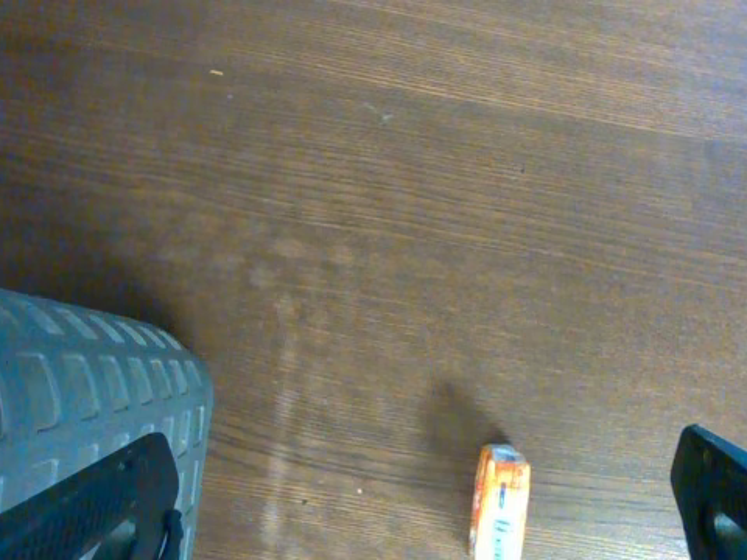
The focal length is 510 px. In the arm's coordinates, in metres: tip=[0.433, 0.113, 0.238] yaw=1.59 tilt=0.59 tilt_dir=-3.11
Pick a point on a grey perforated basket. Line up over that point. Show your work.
Grey perforated basket: at (61, 378)
Where the gripper would land: (428, 382)
Gap right in the image ~ -0.120 m
Gap up in the image ~ 0.010 m
Image right, in the arm's axes = (cos(yaw), sin(yaw)) = (cos(1.59), sin(1.59)) = (-0.019, 1.000)
Image up, in the arm's axes = (-sin(yaw), cos(yaw)) = (-1.000, -0.019)
Move = gap right * image right + gap up * image up = -0.120 * (-0.019, 1.000) + 0.010 * (-1.000, -0.019) = (-0.008, -0.120) m
Target = tip + move = (0.433, 0.113) + (-0.008, -0.120) = (0.425, -0.007) m
Length of the move = sqrt((-0.008)**2 + (-0.120)**2) = 0.120 m
Lined up already (within 0.02 m)? 0.120 >= 0.02, so no
